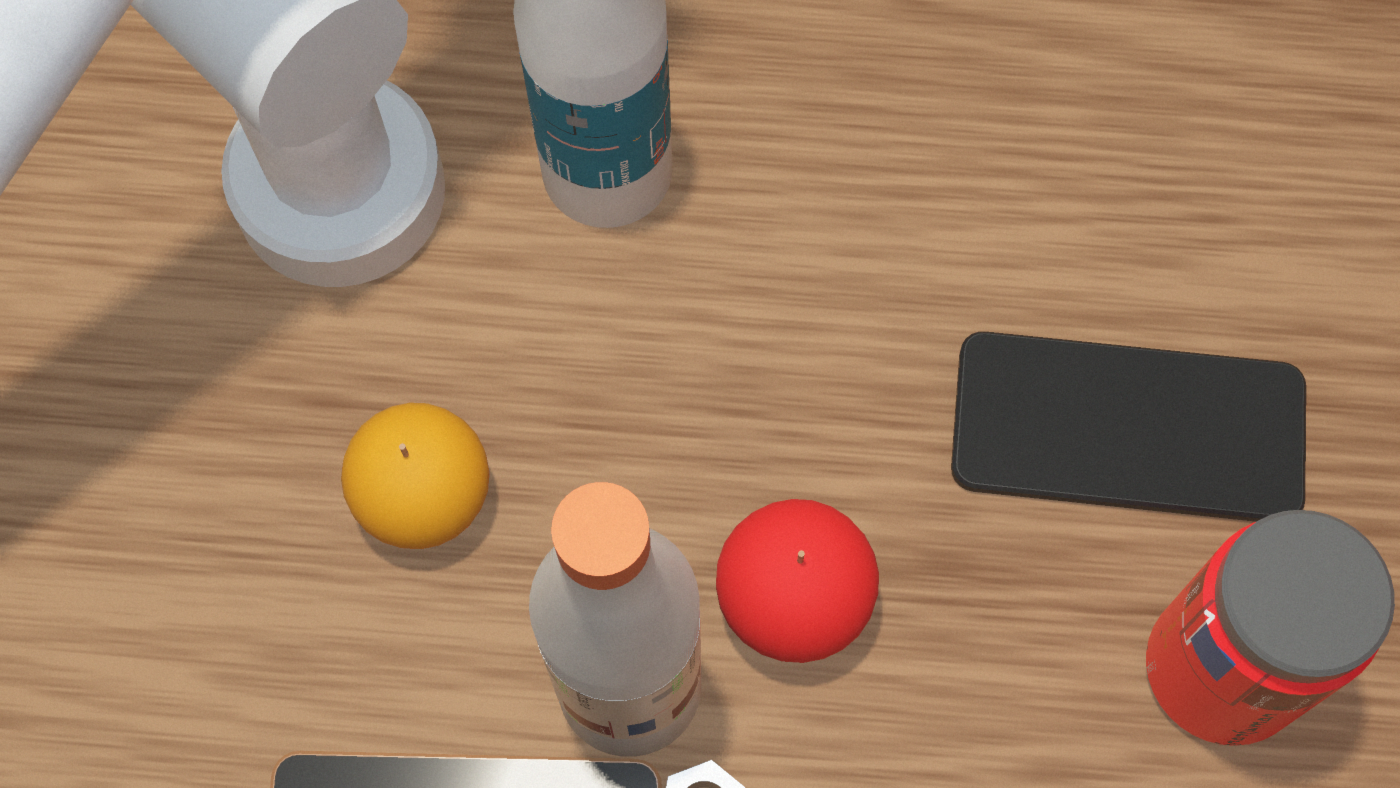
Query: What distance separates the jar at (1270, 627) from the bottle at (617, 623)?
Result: The distance of the jar at (1270, 627) from the bottle at (617, 623) is about 0.23 m.
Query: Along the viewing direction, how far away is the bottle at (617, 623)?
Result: Measured from the camera, the bottle at (617, 623) is 0.66 m away.
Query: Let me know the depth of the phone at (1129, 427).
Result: Seen from the camera, the phone at (1129, 427) lies at a depth of 0.86 m.
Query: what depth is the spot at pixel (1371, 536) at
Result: From the lens, the spot at pixel (1371, 536) is about 0.85 m away.
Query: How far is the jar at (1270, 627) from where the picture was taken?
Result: The distance from the camera to the jar at (1270, 627) is 0.71 m.
